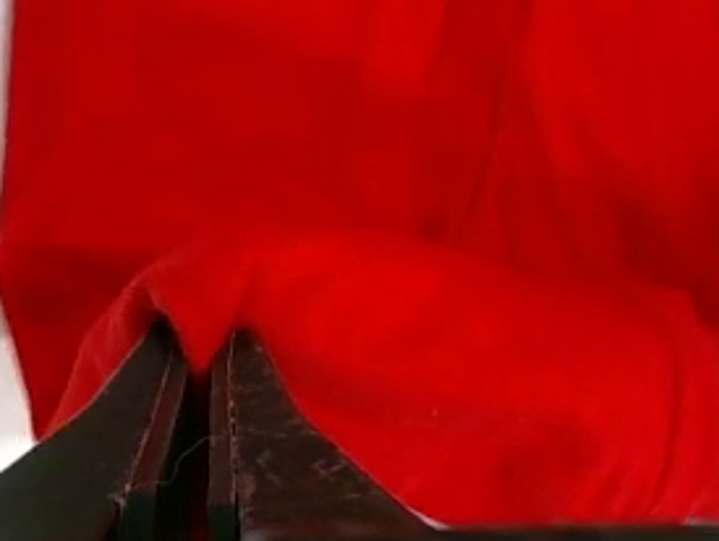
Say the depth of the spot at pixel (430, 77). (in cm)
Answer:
Around 23.5cm
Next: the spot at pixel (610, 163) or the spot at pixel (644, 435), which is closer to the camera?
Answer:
The spot at pixel (644, 435)
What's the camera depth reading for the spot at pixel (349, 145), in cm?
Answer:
Around 23.2cm
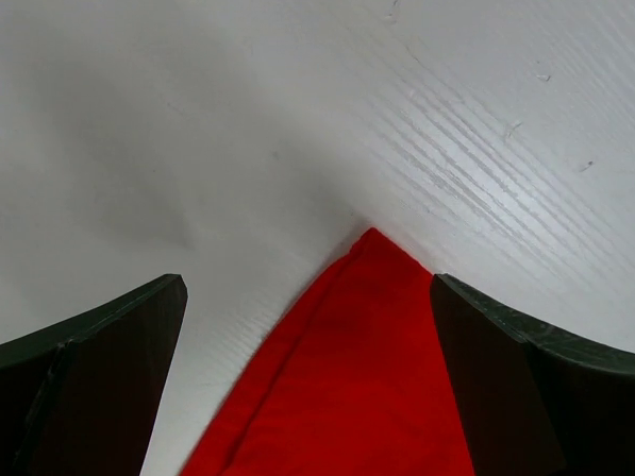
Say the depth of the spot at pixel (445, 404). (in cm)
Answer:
Around 18.8cm
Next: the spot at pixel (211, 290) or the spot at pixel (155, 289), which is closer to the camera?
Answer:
The spot at pixel (155, 289)
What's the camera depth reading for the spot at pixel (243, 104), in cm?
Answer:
Around 15.3cm
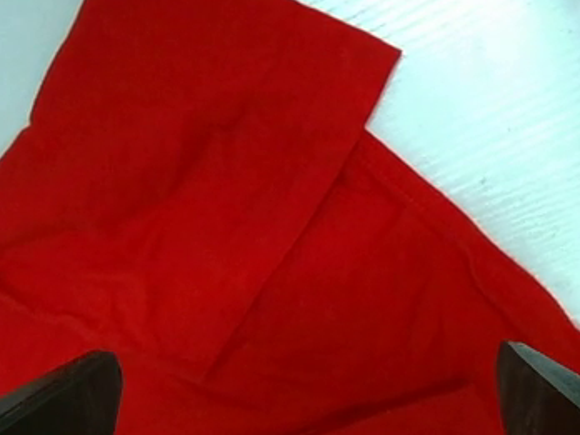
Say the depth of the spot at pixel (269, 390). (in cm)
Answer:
Around 27.3cm
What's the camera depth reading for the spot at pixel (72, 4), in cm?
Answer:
Around 26.7cm
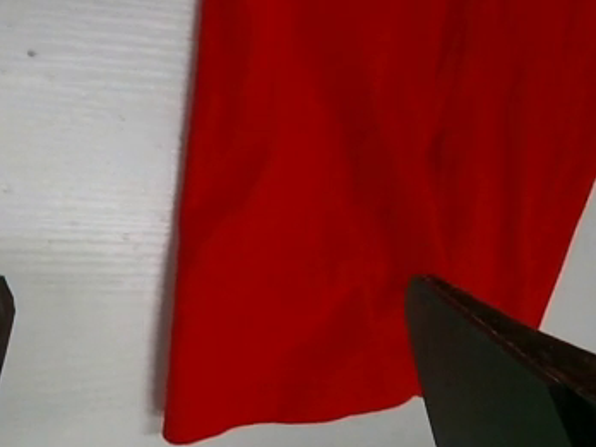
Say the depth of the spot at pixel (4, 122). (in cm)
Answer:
Around 21.1cm
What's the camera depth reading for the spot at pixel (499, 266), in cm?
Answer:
Around 34.1cm
